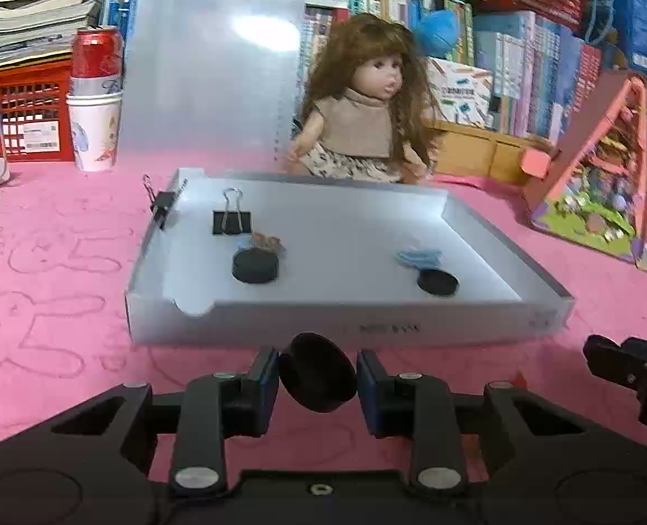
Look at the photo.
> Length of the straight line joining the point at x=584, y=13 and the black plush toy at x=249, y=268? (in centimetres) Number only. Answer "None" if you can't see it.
None
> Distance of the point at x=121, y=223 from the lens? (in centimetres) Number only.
34.3
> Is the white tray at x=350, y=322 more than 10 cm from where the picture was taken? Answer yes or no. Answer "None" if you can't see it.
Yes
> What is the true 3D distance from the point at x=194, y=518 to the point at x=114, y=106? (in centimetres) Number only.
51.4
